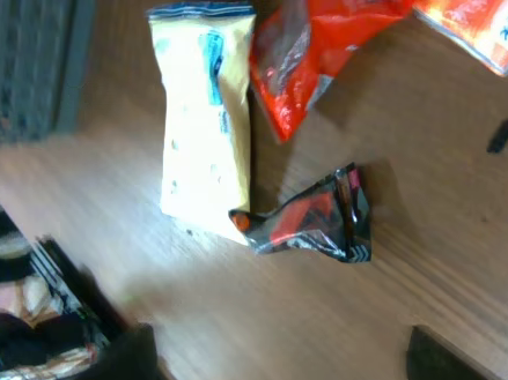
In a left-right flipped copy of this picture, which side would the dark red-and-black packet at (311, 220) be on relative to the orange packet at (497, 24), left or right? right
Which way, left or right, would the orange packet at (497, 24) travel in the picture if someone kicked it straight away from the dark red-and-black packet at (311, 220)? right
